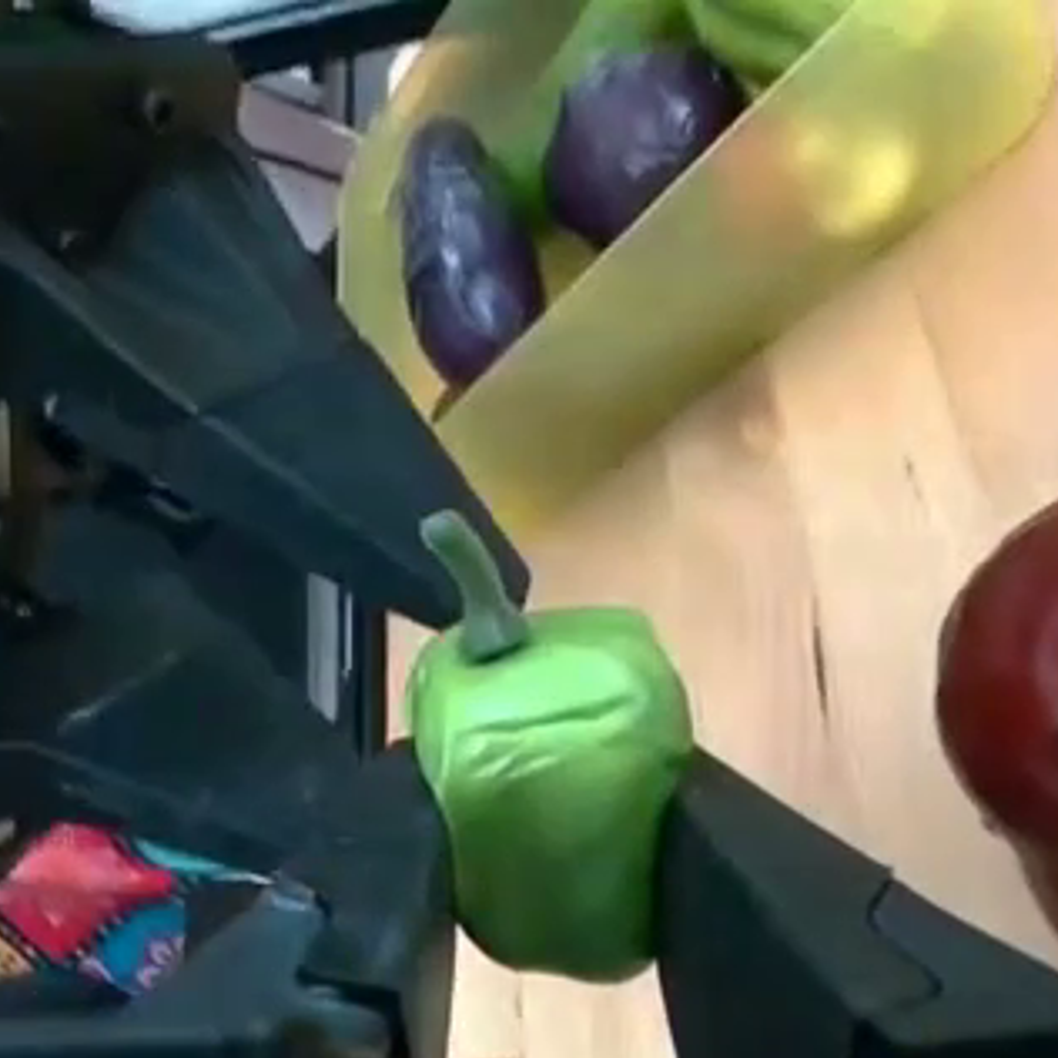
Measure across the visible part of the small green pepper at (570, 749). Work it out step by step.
Actual span ≈ 2.3 cm
Endpoints: (412, 736), (689, 760)
Span in the image = √((689 − 412)² + (760 − 736)²) = 278 px
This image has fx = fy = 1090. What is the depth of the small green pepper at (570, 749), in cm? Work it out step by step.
Depth = focal length × actual span / span in the image = 1090 × 2.3 / 278 = 9.0 cm
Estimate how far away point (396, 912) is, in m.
0.069
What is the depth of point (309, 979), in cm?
6.1
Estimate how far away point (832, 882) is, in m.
0.072
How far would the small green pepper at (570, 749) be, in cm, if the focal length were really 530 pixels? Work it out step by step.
Depth = focal length × actual span / span in the image = 530 × 2.3 / 278 = 4.4 cm
